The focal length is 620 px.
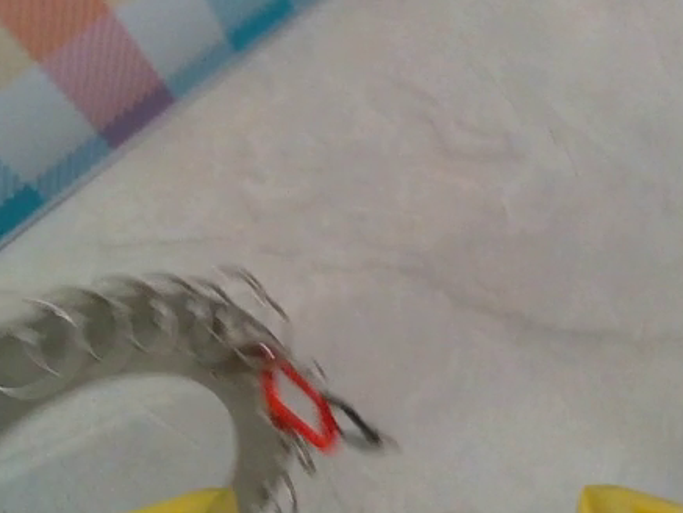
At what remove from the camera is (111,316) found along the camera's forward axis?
6.53 inches

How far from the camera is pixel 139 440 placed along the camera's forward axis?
0.396 m

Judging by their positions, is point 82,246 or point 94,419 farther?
point 82,246

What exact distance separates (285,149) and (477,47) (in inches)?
7.20

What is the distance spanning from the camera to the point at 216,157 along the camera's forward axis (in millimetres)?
550

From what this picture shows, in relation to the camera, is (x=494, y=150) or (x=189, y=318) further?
(x=494, y=150)

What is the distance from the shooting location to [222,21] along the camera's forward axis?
69.5cm

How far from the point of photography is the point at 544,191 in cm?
40.1

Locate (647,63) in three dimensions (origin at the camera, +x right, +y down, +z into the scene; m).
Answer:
(0.225, -0.142, 0.438)

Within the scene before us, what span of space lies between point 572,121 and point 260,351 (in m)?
0.326

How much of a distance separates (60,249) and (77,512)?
246 millimetres

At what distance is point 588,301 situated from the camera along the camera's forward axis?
34.3 cm

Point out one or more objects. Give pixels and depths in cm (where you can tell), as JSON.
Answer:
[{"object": "red tag", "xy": [297, 404], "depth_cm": 20.8}, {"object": "keyring", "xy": [91, 340]}]

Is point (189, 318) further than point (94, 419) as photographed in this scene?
No

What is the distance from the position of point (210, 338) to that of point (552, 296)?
0.233 meters

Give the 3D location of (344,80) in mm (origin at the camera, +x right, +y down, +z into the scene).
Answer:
(4, -155, 552)

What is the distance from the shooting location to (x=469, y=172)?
1.426ft

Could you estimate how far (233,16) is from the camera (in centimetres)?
70.0
